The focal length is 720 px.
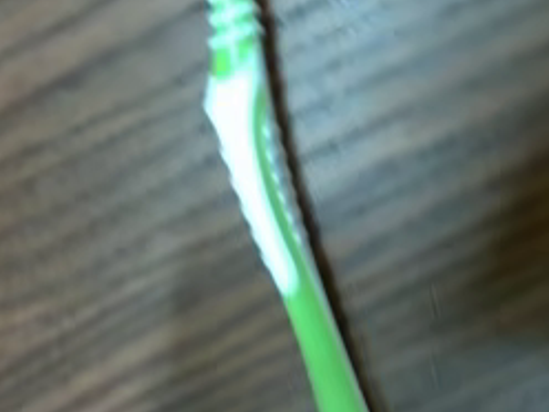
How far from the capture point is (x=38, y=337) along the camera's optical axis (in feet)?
0.487

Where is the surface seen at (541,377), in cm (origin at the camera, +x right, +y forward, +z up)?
(4.9, 12.7, -3.2)

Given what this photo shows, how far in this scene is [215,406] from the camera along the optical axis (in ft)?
0.467

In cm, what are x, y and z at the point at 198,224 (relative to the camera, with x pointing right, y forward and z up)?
(-1.4, 13.7, -0.4)

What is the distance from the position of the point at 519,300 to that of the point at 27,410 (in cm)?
10.1

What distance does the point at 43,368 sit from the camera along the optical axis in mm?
149

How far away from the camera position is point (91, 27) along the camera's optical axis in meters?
0.135

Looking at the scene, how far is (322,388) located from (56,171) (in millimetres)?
65

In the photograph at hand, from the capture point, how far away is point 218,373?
0.141 metres

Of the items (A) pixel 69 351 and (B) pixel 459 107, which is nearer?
(B) pixel 459 107

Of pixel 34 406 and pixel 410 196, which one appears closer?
pixel 410 196

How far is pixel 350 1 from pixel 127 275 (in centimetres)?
6.6

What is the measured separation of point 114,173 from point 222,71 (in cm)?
3.0

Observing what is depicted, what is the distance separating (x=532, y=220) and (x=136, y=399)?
0.277 feet

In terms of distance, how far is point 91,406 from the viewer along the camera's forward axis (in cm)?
14.8

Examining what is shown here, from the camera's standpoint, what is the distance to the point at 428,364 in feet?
0.430

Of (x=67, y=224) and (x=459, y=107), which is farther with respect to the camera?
(x=67, y=224)

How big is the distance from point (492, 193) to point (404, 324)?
0.029 m

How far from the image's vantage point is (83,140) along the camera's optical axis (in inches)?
5.49

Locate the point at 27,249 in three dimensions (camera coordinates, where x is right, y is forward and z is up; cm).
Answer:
(-4.8, 14.6, -0.9)

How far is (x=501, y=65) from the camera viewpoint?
0.120 meters
